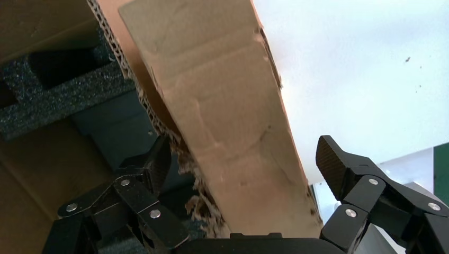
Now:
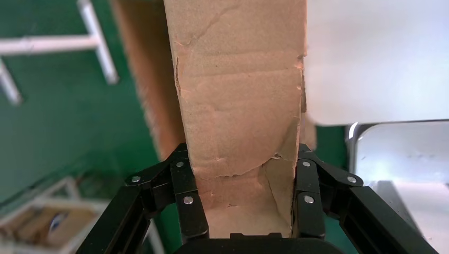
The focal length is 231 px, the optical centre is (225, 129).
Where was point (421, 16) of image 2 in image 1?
[349, 45]
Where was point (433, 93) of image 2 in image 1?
[384, 130]
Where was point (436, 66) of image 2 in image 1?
[380, 99]
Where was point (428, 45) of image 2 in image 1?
[365, 77]
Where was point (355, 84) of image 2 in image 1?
[295, 140]
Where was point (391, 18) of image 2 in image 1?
[316, 52]
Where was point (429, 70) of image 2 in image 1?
[374, 105]
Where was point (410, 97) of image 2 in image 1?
[362, 139]
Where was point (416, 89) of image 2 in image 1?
[366, 130]
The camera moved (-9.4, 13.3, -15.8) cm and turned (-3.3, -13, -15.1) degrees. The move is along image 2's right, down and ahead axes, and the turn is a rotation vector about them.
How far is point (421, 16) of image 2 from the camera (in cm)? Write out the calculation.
Match in image 1: (349, 45)
Lens distortion: small
Corrected for the turn = (349, 45) rotated by (3.3, 13, 15.1) degrees = (456, 63)
Disparity in y = 63 - 16 = 47 px
Pixels from centre = 63 - 129 = -66 px
Depth = (focal length * move down - pixels from centre * move ahead) / disparity = (231 * 13.3 - (-66) * (-15.8)) / 47 = (3072.3 - 1042.8) / 47 = 2029.5 / 47 = 43.2 cm
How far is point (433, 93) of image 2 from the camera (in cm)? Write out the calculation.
Match in image 1: (384, 130)
Lens distortion: small
Corrected for the turn = (384, 130) rotated by (3.3, 13, 15.1) degrees = (470, 174)
Disparity in y = 174 - 93 = 81 px
Pixels from centre = 174 - 129 = 45 px
Depth = (focal length * move down - pixels from centre * move ahead) / disparity = (231 * 13.3 - 45 * (-15.8)) / 81 = (3072.3 - (-711)) / 81 = 3783.3 / 81 = 46.7 cm
